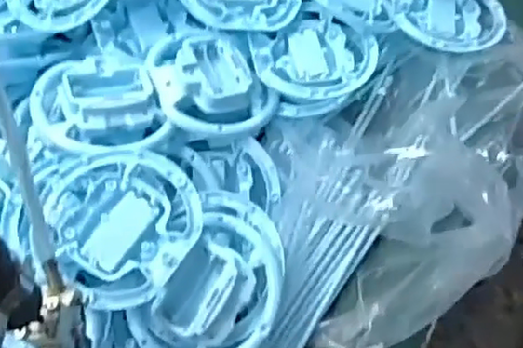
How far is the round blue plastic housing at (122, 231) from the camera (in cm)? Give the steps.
Edges: (43, 211), (202, 211)
Physical size: about 10.4 cm
Apparent size = 202 - 43 = 159 px
Focal length: about 670 px
Depth = focal length * physical size / apparent size = 670 * 10.4 / 159 = 43.8 cm
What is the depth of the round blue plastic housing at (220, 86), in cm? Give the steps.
Edges: (170, 35), (254, 134)
Physical size: about 9.9 cm
Apparent size = sqrt((254 - 170)^2 + (134 - 35)^2) = 130 px
Depth = focal length * physical size / apparent size = 670 * 9.9 / 130 = 51.0 cm
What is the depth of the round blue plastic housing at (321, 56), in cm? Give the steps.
Edges: (251, 56), (378, 56)
Physical size: about 10.2 cm
Apparent size = 378 - 251 = 127 px
Depth = focal length * physical size / apparent size = 670 * 10.2 / 127 = 53.8 cm
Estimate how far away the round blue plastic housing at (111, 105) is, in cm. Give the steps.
Edges: (32, 124), (171, 124)
Physical size: about 10.0 cm
Apparent size = 171 - 32 = 139 px
Depth = focal length * physical size / apparent size = 670 * 10.0 / 139 = 48.2 cm
